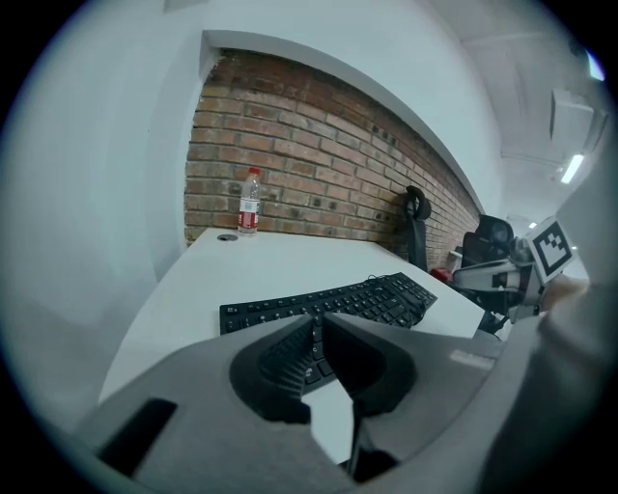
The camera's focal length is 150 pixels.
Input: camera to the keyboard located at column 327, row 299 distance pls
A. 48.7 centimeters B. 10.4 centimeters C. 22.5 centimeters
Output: C.
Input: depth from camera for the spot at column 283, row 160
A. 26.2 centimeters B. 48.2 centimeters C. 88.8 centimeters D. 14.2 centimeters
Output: B.
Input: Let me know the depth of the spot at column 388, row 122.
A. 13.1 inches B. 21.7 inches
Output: B.
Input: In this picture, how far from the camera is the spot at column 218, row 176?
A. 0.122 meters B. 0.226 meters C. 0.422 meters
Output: C.
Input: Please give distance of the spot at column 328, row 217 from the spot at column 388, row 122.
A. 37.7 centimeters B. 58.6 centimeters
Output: B.
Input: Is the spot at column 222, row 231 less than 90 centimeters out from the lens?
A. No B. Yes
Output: B.
